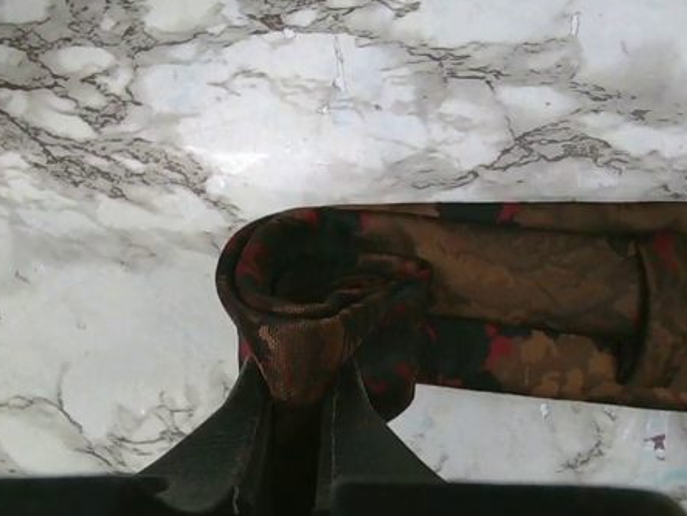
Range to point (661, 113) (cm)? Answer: approx. 19.1 cm
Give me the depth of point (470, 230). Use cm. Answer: approx. 18.8 cm
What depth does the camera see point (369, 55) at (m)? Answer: approx. 0.200 m
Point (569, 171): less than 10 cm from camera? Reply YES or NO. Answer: NO
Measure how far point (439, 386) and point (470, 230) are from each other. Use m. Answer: approx. 0.056 m
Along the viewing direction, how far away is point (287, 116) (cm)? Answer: approx. 20.5 cm
